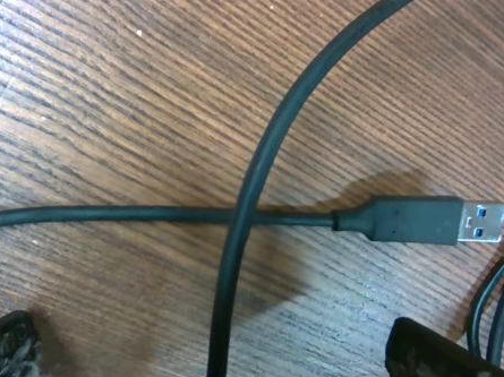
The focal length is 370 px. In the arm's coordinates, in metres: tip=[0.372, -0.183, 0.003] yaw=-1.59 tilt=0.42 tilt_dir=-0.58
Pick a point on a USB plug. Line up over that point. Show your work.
USB plug: at (420, 220)
Going straight down, the gripper lands at: (201, 313)
Error right in the image ≈ 0.065 m
Error up in the image ≈ 0.028 m
Image right, in the arm's axes = (cos(yaw), sin(yaw)) = (cos(-1.59), sin(-1.59)) = (-0.019, -1.000)
Image up, in the arm's axes = (-sin(yaw), cos(yaw)) = (1.000, -0.019)
Move = error right × image right + error up × image up = 0.065 × (-0.019, -1.000) + 0.028 × (1.000, -0.019) = (0.027, -0.066) m
Target = tip + move = (0.372, -0.183) + (0.027, -0.066) = (0.399, -0.249) m
Length of the move = √(0.027² + (-0.066)²) = 0.071 m
Lined up already (within 0.02 m)? 0.071 ≥ 0.02, so no
